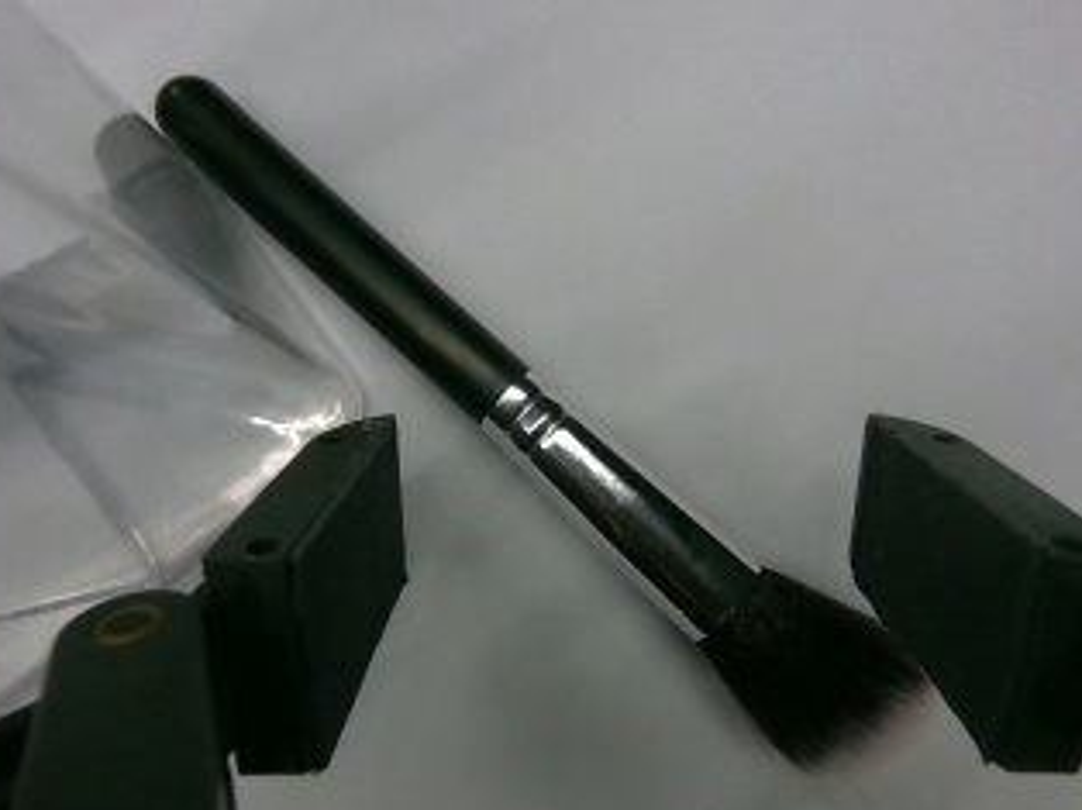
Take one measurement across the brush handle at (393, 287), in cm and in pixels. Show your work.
Physical size ≈ 12.2 cm
Opposite edges: (176, 79), (731, 610)
Size in the image = √((731 - 176)² + (610 - 79)²) = 768 px
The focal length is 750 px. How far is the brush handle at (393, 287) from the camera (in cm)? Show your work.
Distance = focal length × physical size / size in the image = 750 × 12.2 / 768 = 11.9 cm
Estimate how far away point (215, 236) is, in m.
0.126
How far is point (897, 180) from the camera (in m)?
0.132
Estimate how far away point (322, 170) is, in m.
0.130
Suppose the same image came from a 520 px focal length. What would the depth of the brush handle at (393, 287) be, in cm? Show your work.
Distance = focal length × physical size / size in the image = 520 × 12.2 / 768 = 8.3 cm
